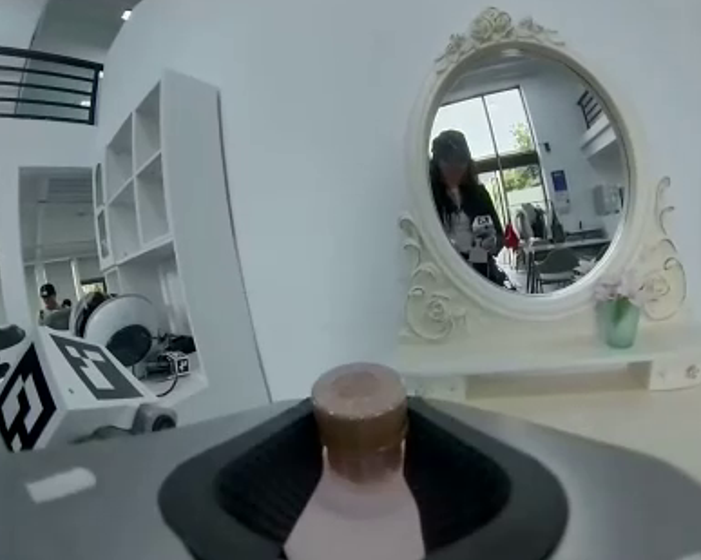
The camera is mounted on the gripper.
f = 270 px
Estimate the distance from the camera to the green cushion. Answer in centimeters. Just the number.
not in the image
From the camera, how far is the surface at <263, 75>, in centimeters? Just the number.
81.0
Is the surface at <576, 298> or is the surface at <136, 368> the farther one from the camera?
surface at <136, 368>
